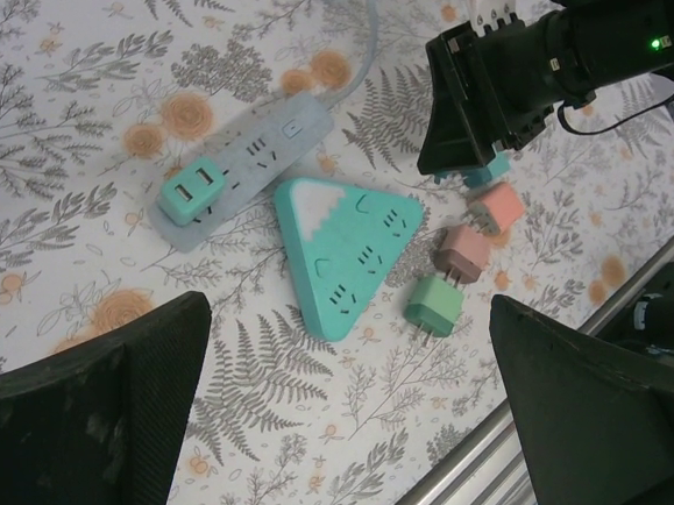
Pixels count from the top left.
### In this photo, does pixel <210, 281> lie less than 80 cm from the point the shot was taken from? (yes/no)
Yes.

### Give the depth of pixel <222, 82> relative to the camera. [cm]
39.8

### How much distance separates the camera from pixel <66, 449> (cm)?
7.7

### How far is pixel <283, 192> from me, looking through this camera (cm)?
36.1

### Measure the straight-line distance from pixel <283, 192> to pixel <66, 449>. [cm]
29.5

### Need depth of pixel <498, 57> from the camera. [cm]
31.2

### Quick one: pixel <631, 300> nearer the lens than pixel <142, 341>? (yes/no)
No.

